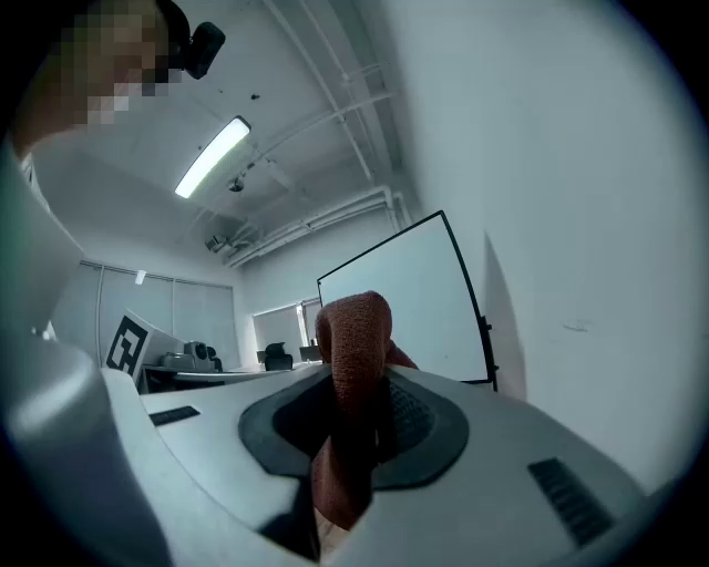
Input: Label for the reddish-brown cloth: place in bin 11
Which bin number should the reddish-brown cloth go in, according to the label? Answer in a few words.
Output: bin 11
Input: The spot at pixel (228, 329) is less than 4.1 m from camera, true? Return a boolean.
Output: True
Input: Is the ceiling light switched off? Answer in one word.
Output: No
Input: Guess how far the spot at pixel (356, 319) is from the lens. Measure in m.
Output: Approx. 0.10 m.
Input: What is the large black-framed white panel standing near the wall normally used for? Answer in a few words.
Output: writing and drawing with markers
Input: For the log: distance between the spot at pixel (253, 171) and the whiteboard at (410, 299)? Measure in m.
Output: Approx. 2.95 m.
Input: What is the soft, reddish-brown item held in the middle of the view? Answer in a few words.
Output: a piece of cloth
